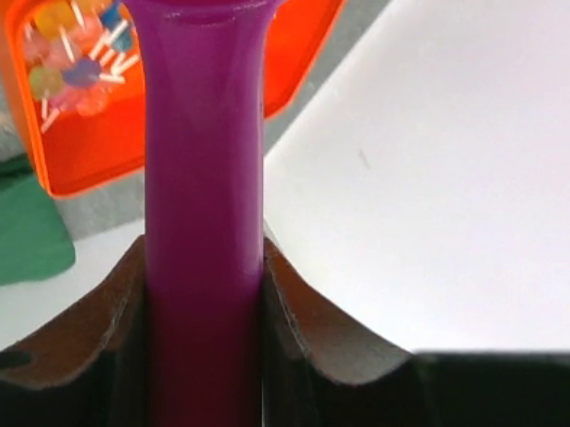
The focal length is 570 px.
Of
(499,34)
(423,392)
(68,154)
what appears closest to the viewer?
(423,392)

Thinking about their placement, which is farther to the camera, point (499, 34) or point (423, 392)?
point (499, 34)

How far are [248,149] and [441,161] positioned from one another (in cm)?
45.0

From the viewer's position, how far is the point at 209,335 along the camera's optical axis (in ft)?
0.356

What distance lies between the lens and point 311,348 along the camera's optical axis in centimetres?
7.8

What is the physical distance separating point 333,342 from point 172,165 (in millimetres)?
43

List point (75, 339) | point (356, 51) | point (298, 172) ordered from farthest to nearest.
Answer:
point (298, 172)
point (356, 51)
point (75, 339)

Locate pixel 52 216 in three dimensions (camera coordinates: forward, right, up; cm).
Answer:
(45.8, -19.5, -0.3)

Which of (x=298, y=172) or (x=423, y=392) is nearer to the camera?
(x=423, y=392)

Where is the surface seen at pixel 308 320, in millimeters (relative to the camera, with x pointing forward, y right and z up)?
(91, 3, -17)

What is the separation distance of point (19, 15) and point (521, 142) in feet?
1.301

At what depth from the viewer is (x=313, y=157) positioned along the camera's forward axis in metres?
0.648

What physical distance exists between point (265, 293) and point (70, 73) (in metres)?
0.264

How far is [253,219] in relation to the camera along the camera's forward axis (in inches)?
4.26

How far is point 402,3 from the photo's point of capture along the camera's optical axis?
1.625ft

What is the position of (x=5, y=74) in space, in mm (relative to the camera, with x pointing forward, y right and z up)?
(274, -146, 72)

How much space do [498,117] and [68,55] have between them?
0.342 meters

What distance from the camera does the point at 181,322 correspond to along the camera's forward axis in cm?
10.8

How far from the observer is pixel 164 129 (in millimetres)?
101

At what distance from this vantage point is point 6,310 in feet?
1.872

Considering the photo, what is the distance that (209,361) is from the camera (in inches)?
4.30

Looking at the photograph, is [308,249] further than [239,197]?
Yes

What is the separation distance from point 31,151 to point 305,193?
0.412m
